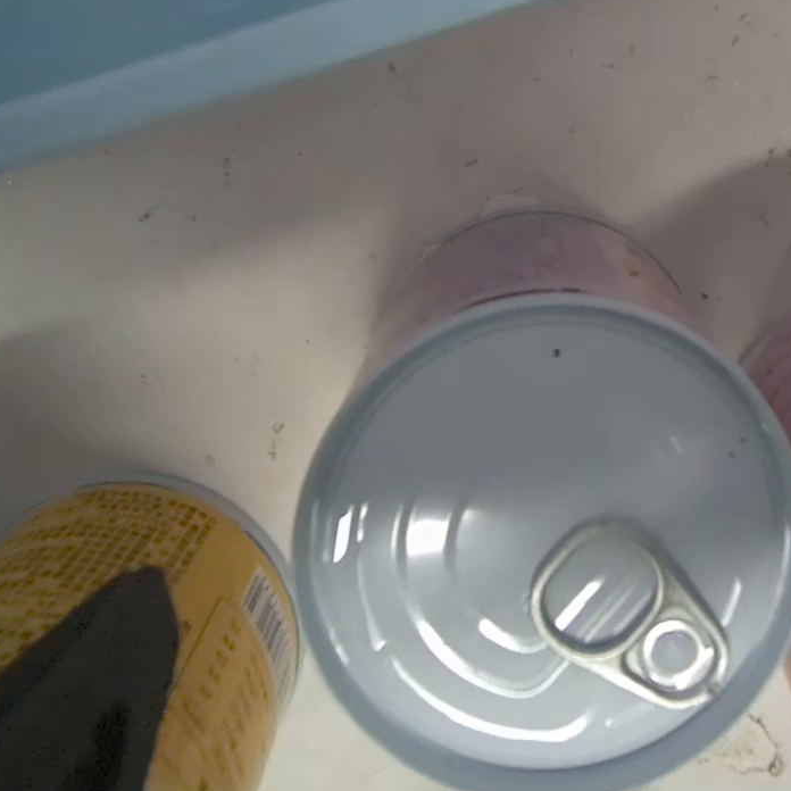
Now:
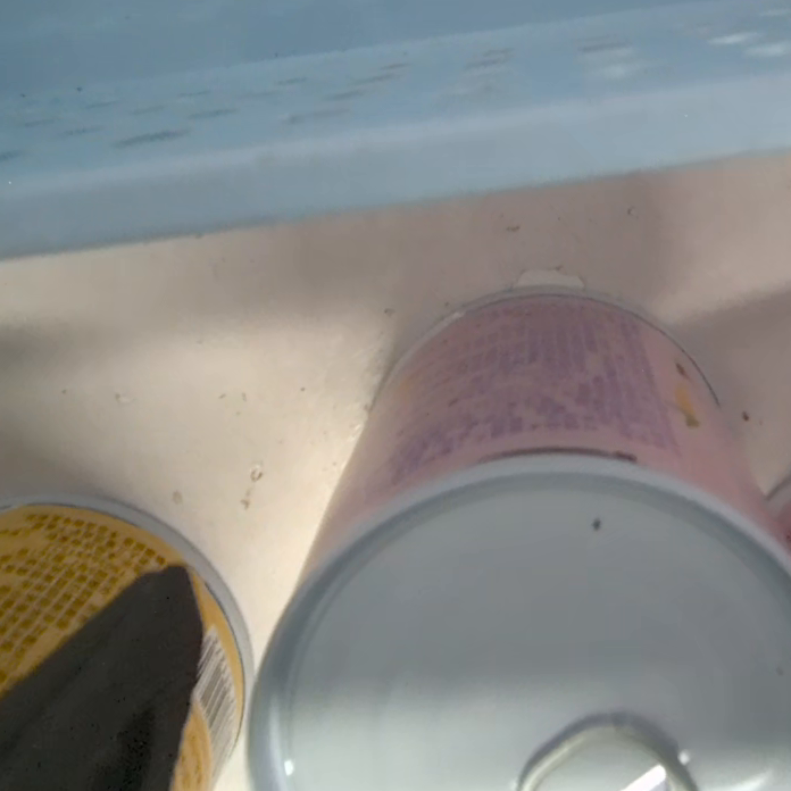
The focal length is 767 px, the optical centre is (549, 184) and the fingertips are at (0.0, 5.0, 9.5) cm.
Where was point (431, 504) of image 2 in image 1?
[414, 357]
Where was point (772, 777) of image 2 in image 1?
[743, 552]
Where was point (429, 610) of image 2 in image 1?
[430, 452]
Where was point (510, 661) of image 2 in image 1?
[504, 483]
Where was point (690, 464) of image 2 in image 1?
[632, 294]
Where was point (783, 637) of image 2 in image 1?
[730, 423]
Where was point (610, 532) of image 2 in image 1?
[569, 358]
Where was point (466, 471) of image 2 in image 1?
[439, 325]
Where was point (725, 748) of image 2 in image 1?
[699, 532]
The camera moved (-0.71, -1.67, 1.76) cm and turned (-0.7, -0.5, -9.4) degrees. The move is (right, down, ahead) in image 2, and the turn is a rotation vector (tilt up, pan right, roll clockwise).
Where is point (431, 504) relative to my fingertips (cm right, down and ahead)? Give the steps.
Same point in image 1: (414, 357)
Lens distortion: small
With the camera's turn undone = (414, 357) rotated by (0.7, 0.5, 9.4) degrees = (396, 323)
Disparity in y = 323 - 504 = -181 px
Pixels from centre = 323 - 184 = 139 px
Depth = (focal length · move down - pixels from centre · move ahead) / disparity = (767 · (-1.67) - 139 · 1.76) / (-181) = (-1280.89 - 244.64) / (-181) = -1525.53 / (-181) = 8.4 cm
Right of the camera ≈ -1.3 cm
Down from the camera ≈ 3.3 cm
From the fingertips = (right, down, depth) - fingertips = (-1.3, 3.3, 8.4) - (0.0, 5.0, 9.5) = (-1.3, -1.7, -1.1) cm
Would the fingertips close on that exact spot? no
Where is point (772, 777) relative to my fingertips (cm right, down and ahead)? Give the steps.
Same point in image 1: (743, 552)
Lens distortion: small
With the camera's turn undone = (743, 552) rotated by (0.7, 0.5, 9.4) degrees = (687, 568)
Disparity in y = 568 - 777 = -209 px
Pixels from centre = 568 - 184 = 384 px
Depth = (focal length · move down - pixels from centre · move ahead) / disparity = (767 · (-1.67) - 384 · 1.76) / (-209) = (-1280.89 - 675.84) / (-209) = -1956.73 / (-209) = 9.4 cm
Right of the camera ≈ 2.7 cm
Down from the camera ≈ 6.8 cm
From the fingertips = (right, down, depth) - fingertips = (2.7, 6.8, 9.4) - (0.0, 5.0, 9.5) = (2.7, 1.8, -0.1) cm
Would the fingertips close on that exact spot? maybe
